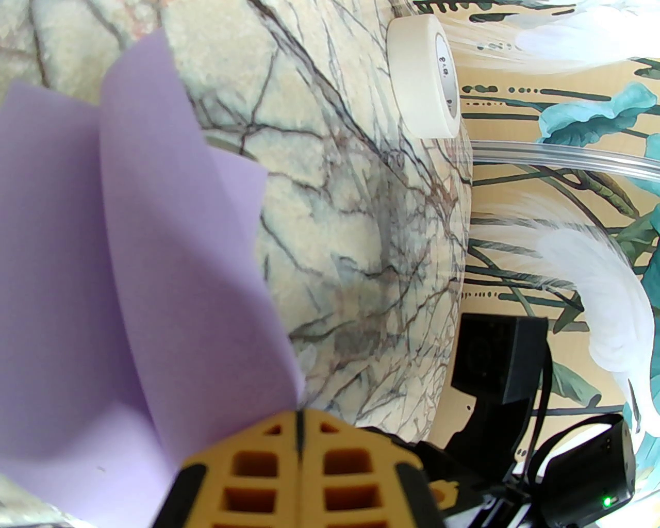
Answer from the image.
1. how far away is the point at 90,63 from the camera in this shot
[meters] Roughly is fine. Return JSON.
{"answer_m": 0.07}
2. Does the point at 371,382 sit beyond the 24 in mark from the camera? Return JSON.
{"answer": false}
